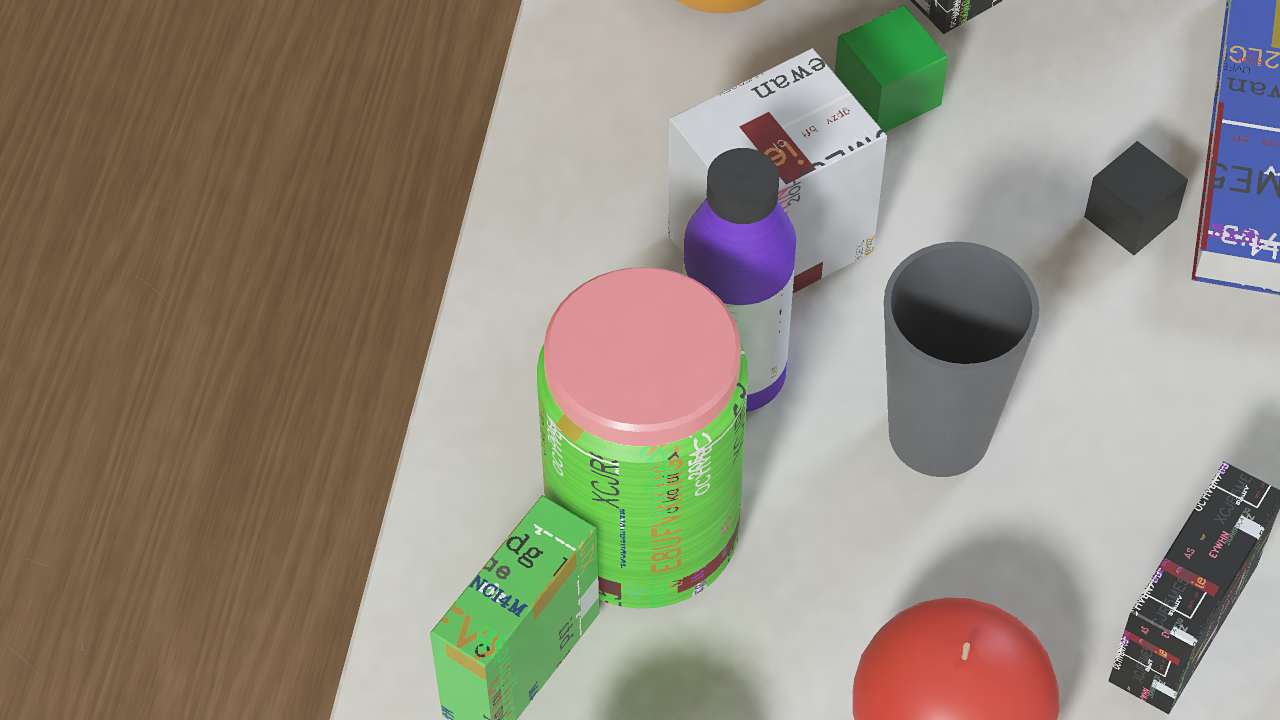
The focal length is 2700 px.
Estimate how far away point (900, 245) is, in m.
1.280
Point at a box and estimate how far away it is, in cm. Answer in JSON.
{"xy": [806, 154], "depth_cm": 119.6}
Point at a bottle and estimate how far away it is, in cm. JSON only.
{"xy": [747, 261], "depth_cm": 113.6}
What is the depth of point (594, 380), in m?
1.062
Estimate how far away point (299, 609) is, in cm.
200.3
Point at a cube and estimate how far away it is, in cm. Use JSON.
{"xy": [1135, 198], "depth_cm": 125.6}
